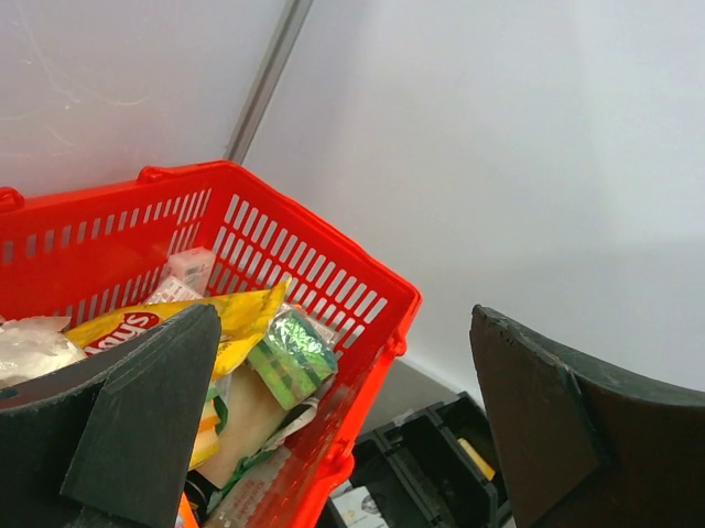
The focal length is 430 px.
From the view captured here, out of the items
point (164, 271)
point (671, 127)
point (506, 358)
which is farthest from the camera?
point (671, 127)

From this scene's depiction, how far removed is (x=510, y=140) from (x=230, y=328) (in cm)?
52.9

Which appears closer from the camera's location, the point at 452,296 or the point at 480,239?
the point at 480,239

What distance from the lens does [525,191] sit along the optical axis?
0.709 m

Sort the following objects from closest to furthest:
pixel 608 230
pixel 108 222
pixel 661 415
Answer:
pixel 661 415 → pixel 108 222 → pixel 608 230

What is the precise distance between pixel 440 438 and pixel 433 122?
0.481m

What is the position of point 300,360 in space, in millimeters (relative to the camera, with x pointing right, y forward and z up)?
(-49, 396, -86)

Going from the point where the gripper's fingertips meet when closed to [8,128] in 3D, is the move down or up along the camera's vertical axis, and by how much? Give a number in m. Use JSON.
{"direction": "up", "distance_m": 0.118}

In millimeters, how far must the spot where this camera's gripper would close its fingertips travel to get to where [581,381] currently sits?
82

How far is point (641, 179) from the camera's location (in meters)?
0.670

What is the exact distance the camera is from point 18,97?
0.995ft

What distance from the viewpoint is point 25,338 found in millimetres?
236

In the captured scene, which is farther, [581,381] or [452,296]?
[452,296]

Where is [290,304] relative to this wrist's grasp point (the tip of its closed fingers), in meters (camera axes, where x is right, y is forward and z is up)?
(-0.083, 0.440, -0.033)

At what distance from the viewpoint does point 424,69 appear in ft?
2.180

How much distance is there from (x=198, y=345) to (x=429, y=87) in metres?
0.644

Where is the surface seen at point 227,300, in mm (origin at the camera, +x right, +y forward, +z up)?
(-131, 449, -36)

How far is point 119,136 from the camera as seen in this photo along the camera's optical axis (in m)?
0.435

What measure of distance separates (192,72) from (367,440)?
0.485 meters

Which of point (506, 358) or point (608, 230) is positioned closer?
point (506, 358)

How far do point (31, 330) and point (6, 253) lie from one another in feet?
0.404

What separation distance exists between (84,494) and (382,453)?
494 mm

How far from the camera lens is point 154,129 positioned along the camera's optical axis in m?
0.487

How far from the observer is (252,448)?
1.364 feet

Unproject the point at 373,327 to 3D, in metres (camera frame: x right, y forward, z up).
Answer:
(0.026, 0.547, -0.077)

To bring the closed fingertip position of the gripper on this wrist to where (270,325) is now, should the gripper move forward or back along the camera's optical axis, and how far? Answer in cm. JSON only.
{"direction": "forward", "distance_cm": 22.4}

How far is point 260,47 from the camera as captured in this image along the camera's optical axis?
0.630 metres
